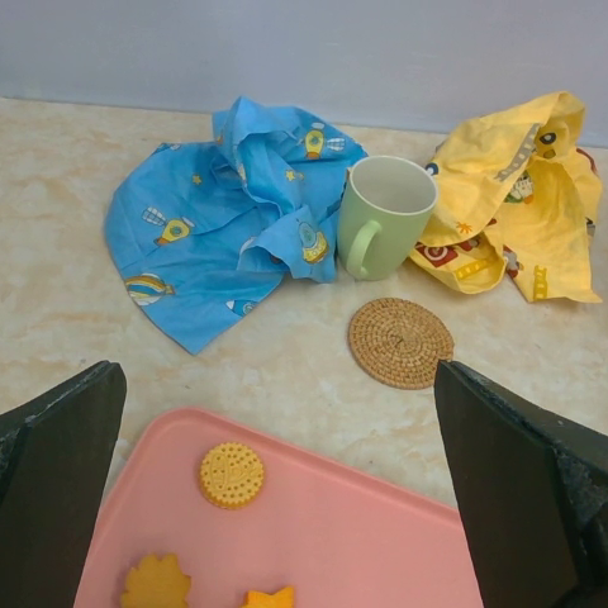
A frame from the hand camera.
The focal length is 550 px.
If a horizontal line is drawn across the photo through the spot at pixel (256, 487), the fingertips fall above it.
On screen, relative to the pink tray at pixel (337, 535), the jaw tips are higher.
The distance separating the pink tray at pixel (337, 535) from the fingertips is 0.285 m.
